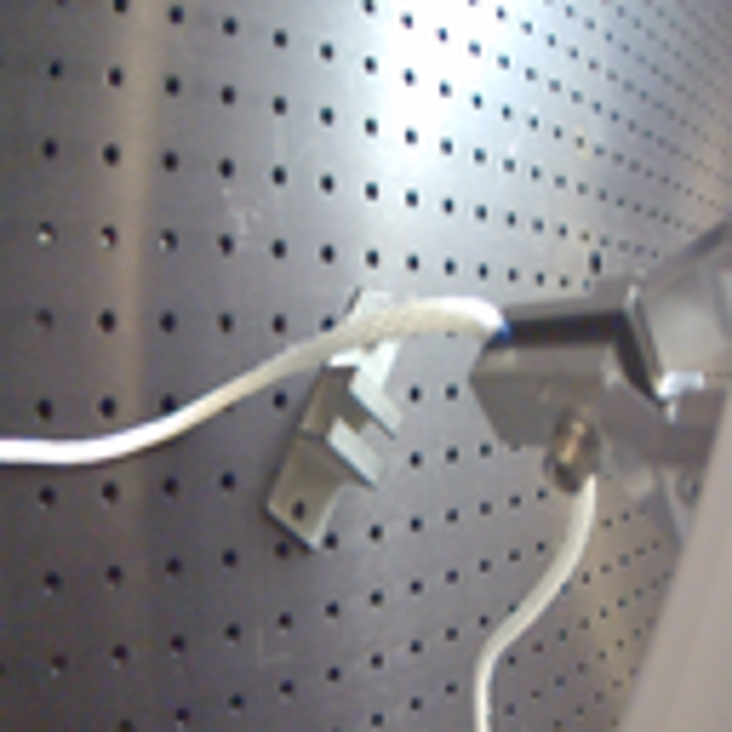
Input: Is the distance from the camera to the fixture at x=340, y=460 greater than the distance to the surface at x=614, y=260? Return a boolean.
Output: False
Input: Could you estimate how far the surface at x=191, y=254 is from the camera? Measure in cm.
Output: 23.2 centimetres.
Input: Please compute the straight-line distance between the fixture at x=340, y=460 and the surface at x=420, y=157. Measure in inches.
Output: 5.1 inches.
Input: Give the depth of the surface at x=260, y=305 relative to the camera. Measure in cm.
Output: 25.0 centimetres.
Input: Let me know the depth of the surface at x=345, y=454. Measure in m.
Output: 0.240 metres.
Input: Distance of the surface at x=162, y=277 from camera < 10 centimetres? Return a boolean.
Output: False
